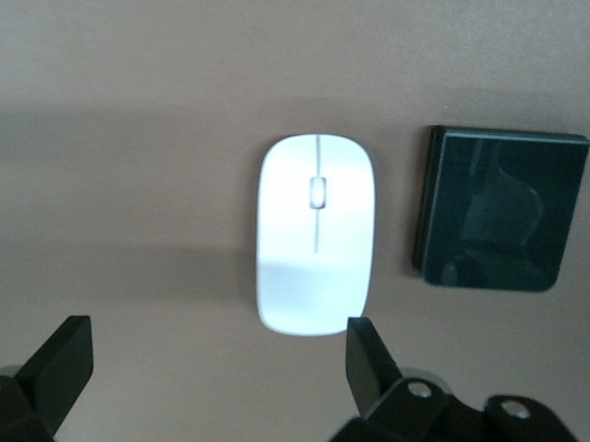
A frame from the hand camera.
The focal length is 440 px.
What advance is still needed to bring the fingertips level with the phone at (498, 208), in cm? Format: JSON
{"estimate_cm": 6.1}
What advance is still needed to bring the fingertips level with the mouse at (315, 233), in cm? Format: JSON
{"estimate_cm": 5.6}
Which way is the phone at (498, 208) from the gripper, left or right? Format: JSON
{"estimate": "right"}
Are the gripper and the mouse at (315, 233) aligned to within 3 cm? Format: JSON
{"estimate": false}
